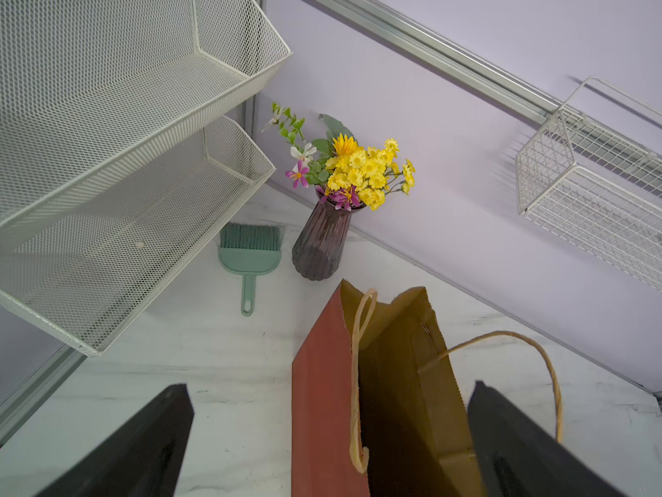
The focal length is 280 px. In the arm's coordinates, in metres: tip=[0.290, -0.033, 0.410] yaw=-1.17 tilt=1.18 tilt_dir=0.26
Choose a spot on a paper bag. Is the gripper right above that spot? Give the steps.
Paper bag: at (411, 427)
Where the gripper would land: (251, 467)
Offset right in the picture ≈ 0.146 m
Offset up in the picture ≈ 0.025 m
Picture right, in the arm's axes = (cos(yaw), sin(yaw)) = (cos(-1.17), sin(-1.17)) = (0.390, -0.921)
Picture up, in the arm's axes = (-sin(yaw), cos(yaw)) = (0.921, 0.390)
Move = offset right × picture right + offset up × picture up = 0.146 × (0.390, -0.921) + 0.025 × (0.921, 0.390) = (0.080, -0.125) m
New position = tip + move = (0.290, -0.033) + (0.080, -0.125) = (0.370, -0.158) m
Distance to move = √(0.080² + (-0.125)²) = 0.148 m
Lined up (within 0.02 m)? 0.148 ≥ 0.02, so no
